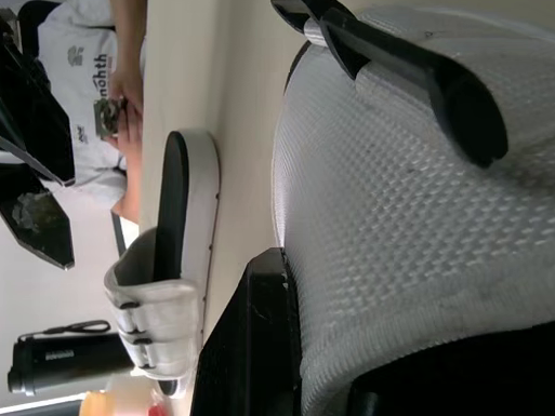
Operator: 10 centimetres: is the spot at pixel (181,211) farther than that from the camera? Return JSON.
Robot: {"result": true}
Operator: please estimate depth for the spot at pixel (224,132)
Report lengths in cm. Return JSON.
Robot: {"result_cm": 30.4}
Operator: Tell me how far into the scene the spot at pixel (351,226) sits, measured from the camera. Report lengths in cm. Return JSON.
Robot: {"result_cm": 6.5}
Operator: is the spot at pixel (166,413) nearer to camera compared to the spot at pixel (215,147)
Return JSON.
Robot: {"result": false}
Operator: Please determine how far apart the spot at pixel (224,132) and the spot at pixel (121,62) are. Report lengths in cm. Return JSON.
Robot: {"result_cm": 73.1}
